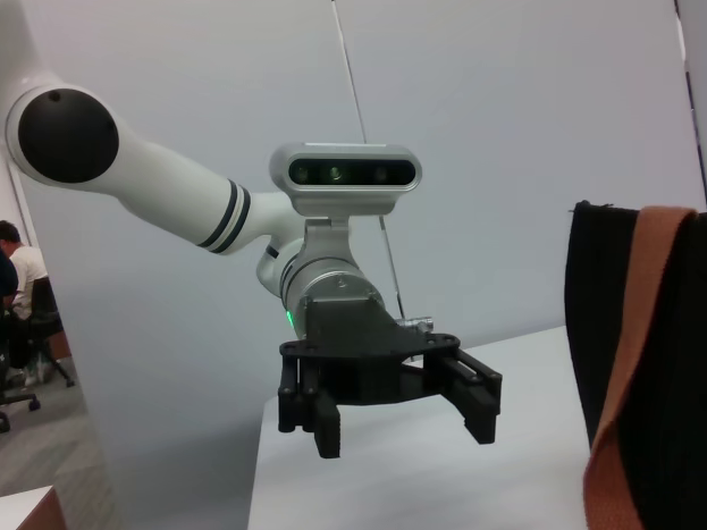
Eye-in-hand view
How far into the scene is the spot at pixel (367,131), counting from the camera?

I'd say 81.7 cm.

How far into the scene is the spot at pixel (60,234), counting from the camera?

I'd say 80.3 cm.

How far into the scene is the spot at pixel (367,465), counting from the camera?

I'd say 56.5 cm.

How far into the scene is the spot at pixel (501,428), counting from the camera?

I'd say 57.9 cm.

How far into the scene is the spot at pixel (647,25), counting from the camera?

I'd say 82.4 cm.

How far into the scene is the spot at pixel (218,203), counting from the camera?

I'd say 53.3 cm.

